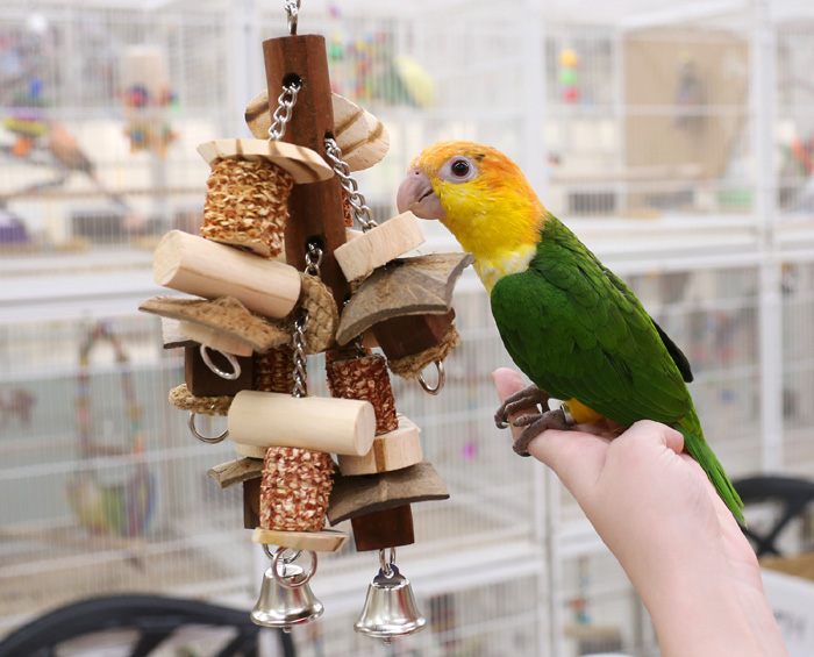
### What's the z-distance of the metal chain located at (304, 322) from the camera?
61.0 centimetres

### In this picture, how far from the camera is the silver bell located at (390, 607)?
62.5 centimetres

### Give me the depth of the surface at (637, 492).
65.3 centimetres

### Is the wooden dowel located at (225, 273) out past 130 centimetres from the camera? Reply YES or NO.
NO

### What's the depth of the wooden block located at (308, 133) in this frame?
62.4 centimetres

